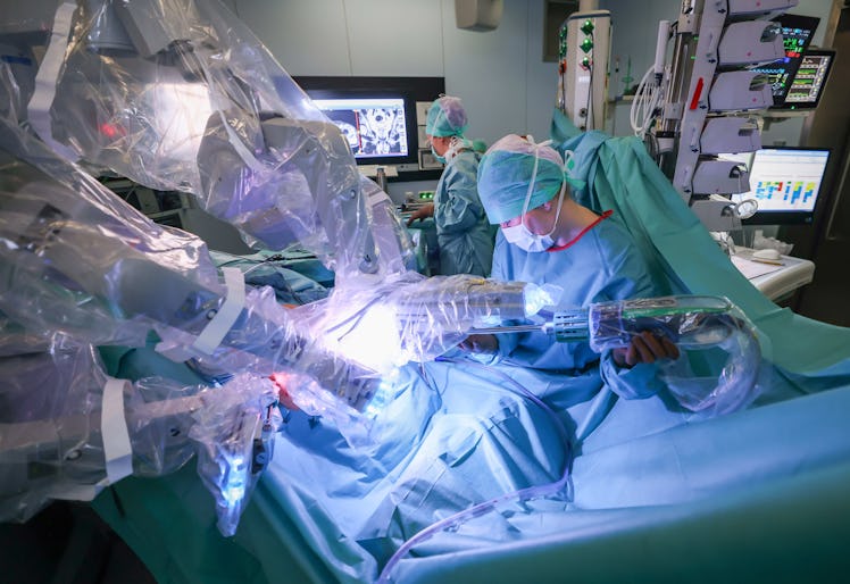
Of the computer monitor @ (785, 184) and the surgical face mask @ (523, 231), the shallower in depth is the surgical face mask.
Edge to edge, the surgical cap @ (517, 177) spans 18.6 cm.
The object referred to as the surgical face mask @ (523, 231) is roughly 23.8 cm long.
